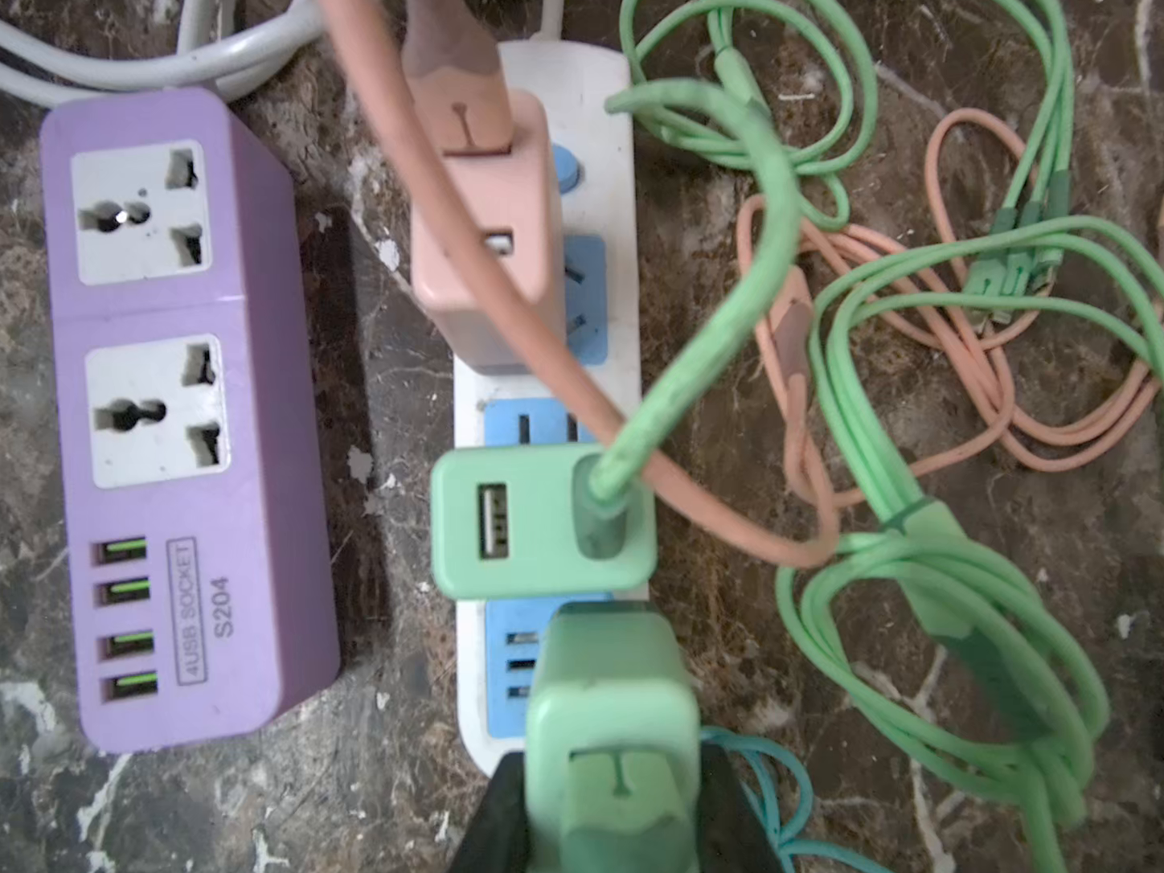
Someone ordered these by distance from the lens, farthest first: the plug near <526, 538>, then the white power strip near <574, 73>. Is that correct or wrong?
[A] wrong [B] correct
A
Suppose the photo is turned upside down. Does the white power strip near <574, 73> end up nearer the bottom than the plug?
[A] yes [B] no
A
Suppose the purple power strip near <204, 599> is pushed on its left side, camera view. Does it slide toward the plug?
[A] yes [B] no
A
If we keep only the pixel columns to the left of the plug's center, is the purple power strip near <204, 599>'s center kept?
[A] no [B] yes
B
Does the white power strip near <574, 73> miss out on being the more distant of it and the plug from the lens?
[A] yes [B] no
B
